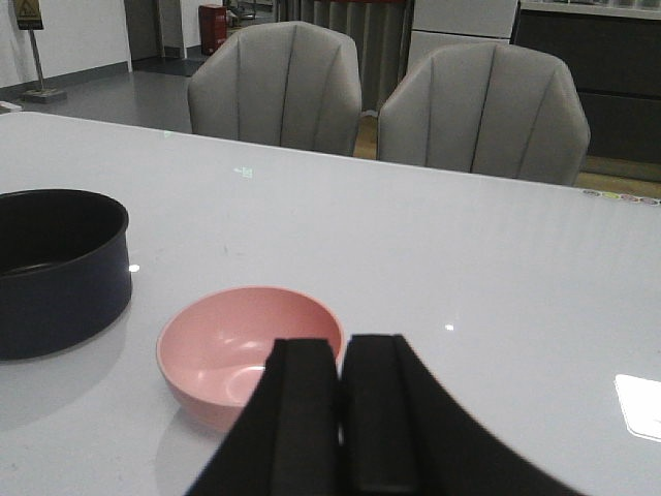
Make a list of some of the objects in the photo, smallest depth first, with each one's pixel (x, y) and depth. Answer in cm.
1. black pot: [65, 274]; 40.1 cm
2. pink bowl: [212, 357]; 40.7 cm
3. gray chair: [490, 109]; 125.8 cm
4. gray chair: [294, 85]; 140.2 cm

